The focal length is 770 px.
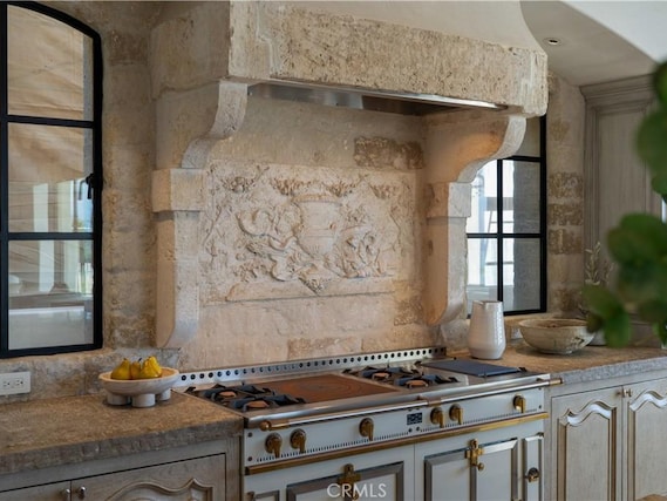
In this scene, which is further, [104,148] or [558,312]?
[558,312]

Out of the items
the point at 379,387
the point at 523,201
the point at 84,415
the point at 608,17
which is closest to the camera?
the point at 84,415

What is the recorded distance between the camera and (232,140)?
3.36 metres

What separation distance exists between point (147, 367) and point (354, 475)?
853 mm

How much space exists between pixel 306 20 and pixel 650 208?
2.51 m

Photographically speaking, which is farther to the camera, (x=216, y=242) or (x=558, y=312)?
(x=558, y=312)

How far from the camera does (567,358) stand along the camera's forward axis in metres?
3.89

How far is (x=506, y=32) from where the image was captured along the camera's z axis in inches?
138

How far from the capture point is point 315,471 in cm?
277

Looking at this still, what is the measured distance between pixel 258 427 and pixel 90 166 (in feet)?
4.10

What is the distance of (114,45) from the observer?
9.96 feet

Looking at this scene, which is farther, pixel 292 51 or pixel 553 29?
pixel 553 29

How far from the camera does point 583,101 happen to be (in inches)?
184

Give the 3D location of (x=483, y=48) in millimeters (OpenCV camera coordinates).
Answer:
(663, -892, 3421)

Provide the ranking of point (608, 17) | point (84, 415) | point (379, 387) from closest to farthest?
point (84, 415)
point (379, 387)
point (608, 17)

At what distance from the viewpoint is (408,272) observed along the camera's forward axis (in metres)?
3.94

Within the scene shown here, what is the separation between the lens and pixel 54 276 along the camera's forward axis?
2.99m

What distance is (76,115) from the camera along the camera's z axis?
302 cm

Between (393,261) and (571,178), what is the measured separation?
1437 millimetres

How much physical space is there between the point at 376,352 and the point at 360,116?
114cm

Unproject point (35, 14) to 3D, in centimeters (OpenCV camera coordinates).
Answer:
(-112, -89, 290)

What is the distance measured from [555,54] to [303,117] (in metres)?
1.53

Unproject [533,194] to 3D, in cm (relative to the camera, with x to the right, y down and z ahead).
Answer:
(119, -33, 460)
